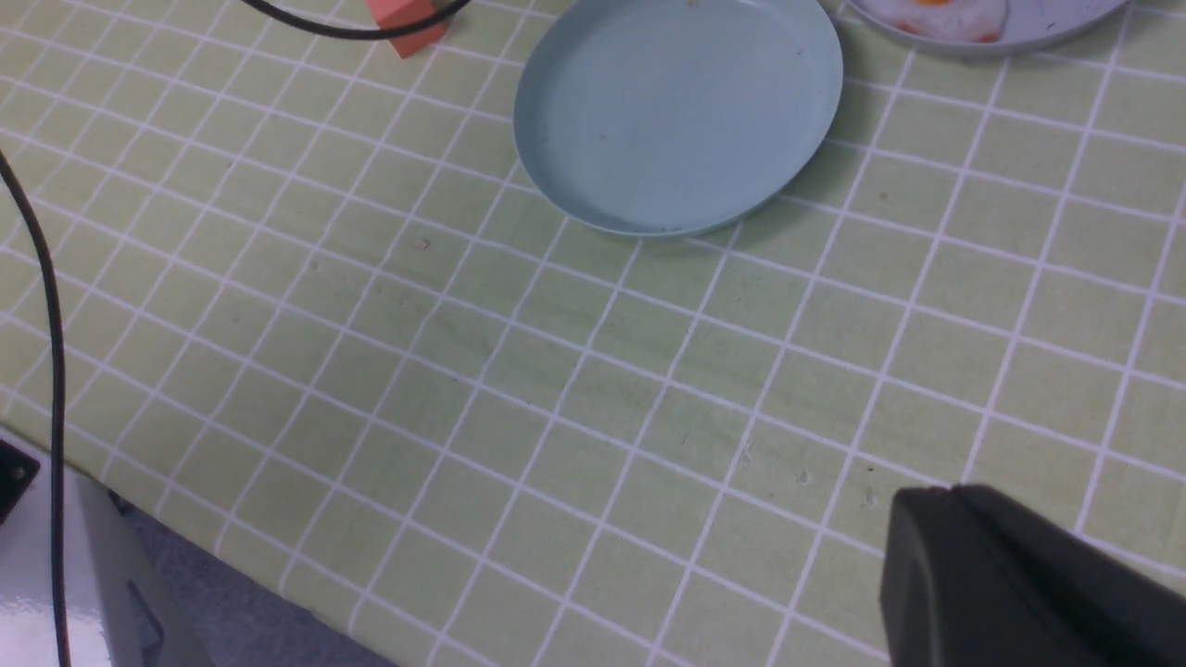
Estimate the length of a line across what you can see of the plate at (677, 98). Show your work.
Physical size ≈ 18.1 cm
Opposite edges: (513, 118), (832, 118)
Size in the image = 832 - 513 = 319 px
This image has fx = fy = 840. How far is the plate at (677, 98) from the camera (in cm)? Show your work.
Depth = focal length × physical size / size in the image = 840 × 18.1 / 319 = 47.7 cm
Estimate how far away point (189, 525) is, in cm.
46.5
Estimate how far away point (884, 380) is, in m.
0.399
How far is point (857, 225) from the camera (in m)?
0.432
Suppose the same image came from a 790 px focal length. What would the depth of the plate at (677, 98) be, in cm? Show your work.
Depth = focal length × physical size / size in the image = 790 × 18.1 / 319 = 44.8 cm
